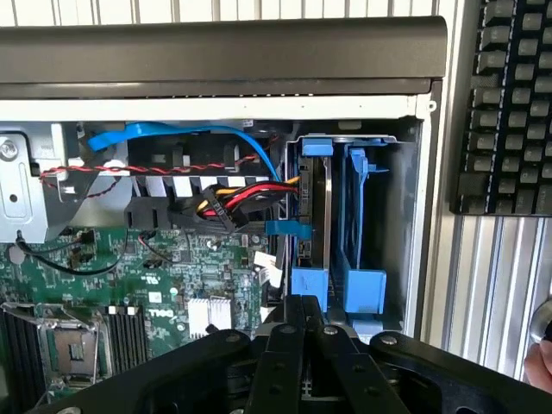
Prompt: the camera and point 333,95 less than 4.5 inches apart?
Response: no

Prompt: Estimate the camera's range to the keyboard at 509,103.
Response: approximately 11.4 inches

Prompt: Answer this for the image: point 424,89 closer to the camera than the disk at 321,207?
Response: yes

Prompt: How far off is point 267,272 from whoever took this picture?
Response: approximately 11.1 inches

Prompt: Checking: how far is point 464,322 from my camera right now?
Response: approximately 14.4 inches

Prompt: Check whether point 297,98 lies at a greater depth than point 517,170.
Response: no

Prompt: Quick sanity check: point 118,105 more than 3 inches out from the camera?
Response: yes

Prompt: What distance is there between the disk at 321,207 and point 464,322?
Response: approximately 10.9 inches

